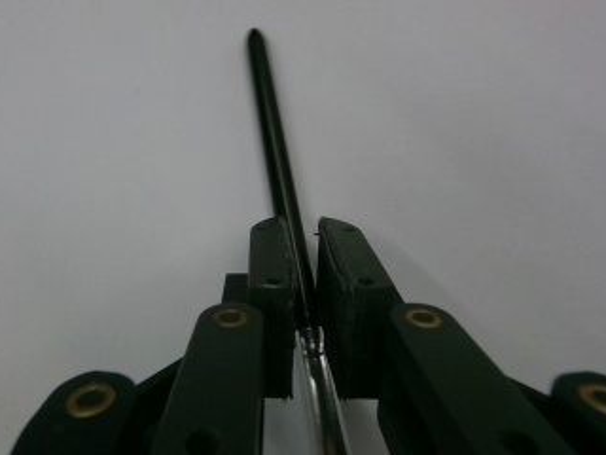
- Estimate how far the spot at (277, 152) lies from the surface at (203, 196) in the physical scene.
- 2.6 centimetres.
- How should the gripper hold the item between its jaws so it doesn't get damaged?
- Gently but firmly, without bending it
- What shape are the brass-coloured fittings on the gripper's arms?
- Round, like rings
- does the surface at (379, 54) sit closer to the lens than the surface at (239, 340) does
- No.
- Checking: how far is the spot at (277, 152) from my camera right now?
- 12.3 centimetres.
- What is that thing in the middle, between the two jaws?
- It's a slim black rod with a shiny silver metal part at its near end.
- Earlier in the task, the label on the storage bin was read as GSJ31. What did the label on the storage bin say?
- GSJ31
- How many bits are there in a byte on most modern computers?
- Eight
